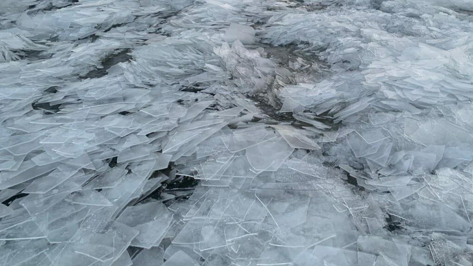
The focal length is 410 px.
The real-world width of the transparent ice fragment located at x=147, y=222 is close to 0.20 m.
